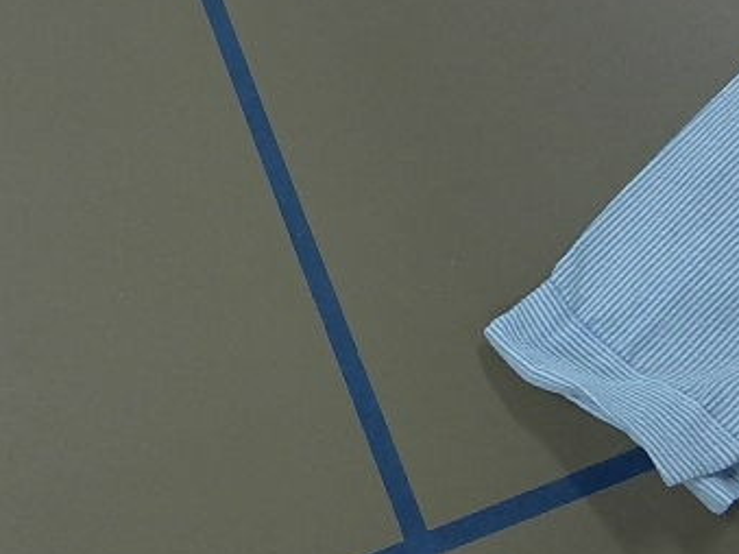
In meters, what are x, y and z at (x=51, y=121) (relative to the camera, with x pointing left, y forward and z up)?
(0.155, 0.490, 0.076)

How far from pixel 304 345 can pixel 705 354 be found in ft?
0.543

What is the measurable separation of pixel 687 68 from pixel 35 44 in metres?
0.315

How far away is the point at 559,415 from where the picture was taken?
416 mm

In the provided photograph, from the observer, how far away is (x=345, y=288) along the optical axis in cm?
44.4

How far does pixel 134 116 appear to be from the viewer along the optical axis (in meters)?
0.485

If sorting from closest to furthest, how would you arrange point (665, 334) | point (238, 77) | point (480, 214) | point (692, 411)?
1. point (692, 411)
2. point (665, 334)
3. point (480, 214)
4. point (238, 77)

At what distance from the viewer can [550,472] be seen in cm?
41.0

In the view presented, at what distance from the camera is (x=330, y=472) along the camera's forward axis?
1.378 feet

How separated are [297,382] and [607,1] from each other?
0.746 feet

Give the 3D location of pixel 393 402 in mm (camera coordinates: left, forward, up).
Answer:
(-10, 426, -52)

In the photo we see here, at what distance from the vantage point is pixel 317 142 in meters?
0.468

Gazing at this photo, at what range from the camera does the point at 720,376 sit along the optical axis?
404mm

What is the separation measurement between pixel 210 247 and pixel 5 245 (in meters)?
0.099

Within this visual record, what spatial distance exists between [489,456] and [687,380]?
0.276 ft

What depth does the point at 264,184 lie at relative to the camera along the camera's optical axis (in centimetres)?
46.5

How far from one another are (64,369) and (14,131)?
4.94 inches

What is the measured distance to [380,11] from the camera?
486 millimetres

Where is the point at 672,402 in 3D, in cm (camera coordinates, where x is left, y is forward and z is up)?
(-11.6, 39.4, -4.8)

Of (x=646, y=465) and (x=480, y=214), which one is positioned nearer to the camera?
(x=646, y=465)

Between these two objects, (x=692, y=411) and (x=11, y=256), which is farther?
(x=11, y=256)

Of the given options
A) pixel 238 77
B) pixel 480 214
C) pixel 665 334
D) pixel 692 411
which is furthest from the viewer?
pixel 238 77

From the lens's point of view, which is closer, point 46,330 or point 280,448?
point 280,448
